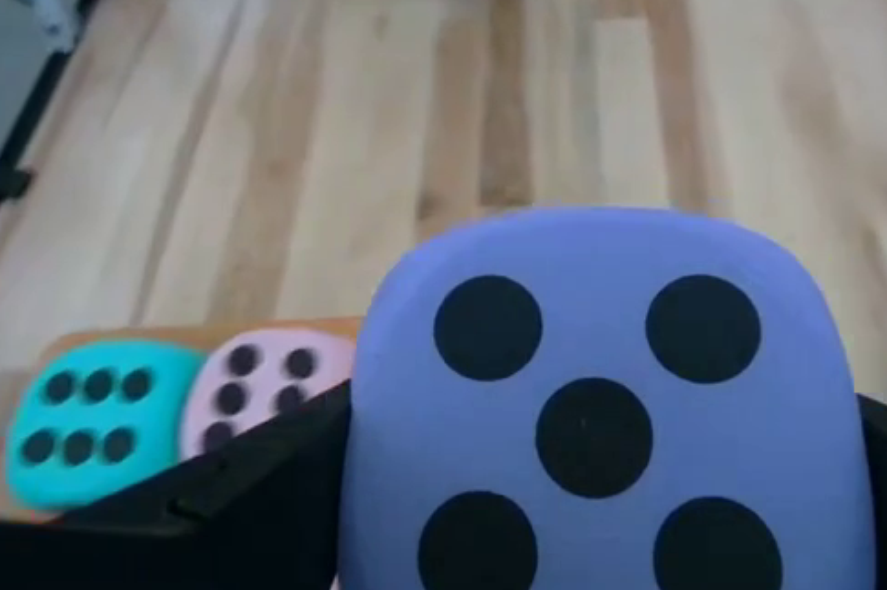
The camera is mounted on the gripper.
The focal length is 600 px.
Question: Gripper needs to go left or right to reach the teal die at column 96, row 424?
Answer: left

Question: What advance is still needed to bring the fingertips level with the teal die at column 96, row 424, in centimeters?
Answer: 14.2

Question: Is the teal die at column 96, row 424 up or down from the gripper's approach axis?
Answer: down

